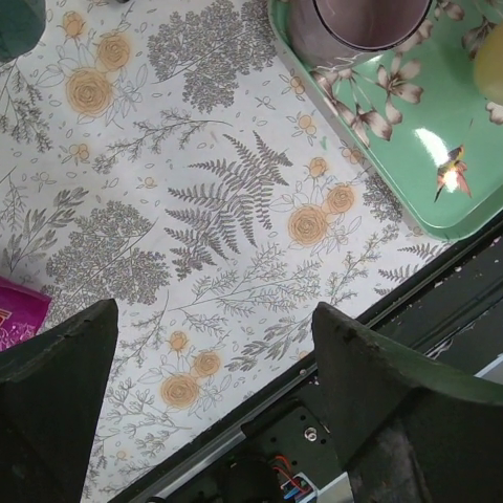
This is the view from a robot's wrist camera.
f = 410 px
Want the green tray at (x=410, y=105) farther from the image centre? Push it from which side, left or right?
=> left
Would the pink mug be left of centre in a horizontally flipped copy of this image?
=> yes
